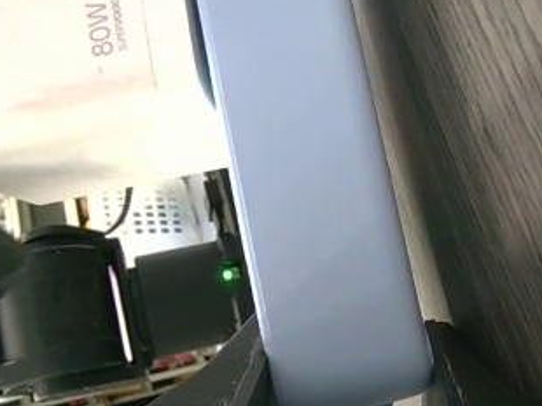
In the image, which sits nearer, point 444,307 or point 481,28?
point 481,28

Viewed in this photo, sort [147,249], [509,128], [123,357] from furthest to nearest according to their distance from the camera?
[147,249]
[123,357]
[509,128]

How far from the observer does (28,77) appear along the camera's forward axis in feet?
0.424

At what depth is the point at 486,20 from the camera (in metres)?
0.102

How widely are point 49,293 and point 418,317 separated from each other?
0.295m

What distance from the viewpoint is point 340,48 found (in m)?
0.118

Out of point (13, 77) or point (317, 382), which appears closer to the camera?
point (317, 382)

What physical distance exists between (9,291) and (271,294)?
0.965ft

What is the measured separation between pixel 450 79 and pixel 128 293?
306 millimetres

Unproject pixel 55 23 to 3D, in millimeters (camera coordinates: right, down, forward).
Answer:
(-38, -32, 130)

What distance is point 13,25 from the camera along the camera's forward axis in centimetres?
13.1

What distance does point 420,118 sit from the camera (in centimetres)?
13.4

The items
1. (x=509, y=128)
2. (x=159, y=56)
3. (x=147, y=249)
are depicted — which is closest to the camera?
(x=509, y=128)

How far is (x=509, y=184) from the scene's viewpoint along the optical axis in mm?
104

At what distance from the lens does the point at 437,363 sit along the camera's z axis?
0.108m

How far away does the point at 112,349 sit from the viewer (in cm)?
37.0

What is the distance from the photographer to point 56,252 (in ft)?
1.246

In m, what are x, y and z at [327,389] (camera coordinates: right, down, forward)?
(0.009, 0.030, 0.109)

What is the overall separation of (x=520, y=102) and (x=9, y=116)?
0.088 m

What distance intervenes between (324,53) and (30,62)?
5.2 centimetres

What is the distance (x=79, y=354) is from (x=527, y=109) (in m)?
0.311

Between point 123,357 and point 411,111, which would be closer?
point 411,111

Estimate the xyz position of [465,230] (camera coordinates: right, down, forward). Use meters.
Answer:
(0.036, 0.005, 0.123)
